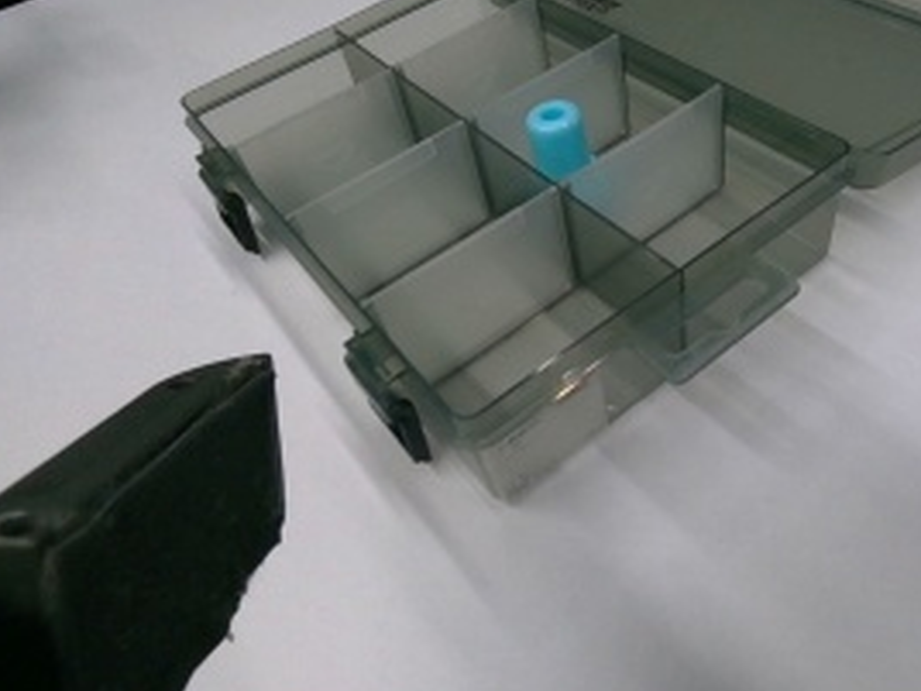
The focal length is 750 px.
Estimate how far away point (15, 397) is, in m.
0.244
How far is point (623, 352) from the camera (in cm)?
17.6
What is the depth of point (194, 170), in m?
0.315
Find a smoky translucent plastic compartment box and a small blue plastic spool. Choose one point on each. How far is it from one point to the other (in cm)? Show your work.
Smoky translucent plastic compartment box: pixel (537, 297), depth ≈ 22.6 cm
Small blue plastic spool: pixel (551, 122), depth ≈ 23.2 cm
Gap across the image ≈ 5.5 cm
Depth gap = 23.2 - 22.6 = 0.6 cm
Distance = √(gap across the image² + depth gap²) = √(5.5² + 0.6²) = 5.5 cm
